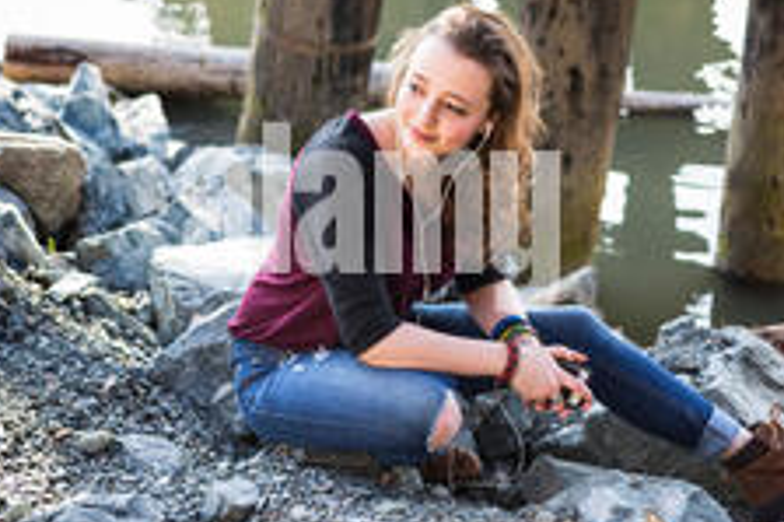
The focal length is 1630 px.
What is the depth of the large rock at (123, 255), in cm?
464.5
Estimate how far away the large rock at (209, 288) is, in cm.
433.6
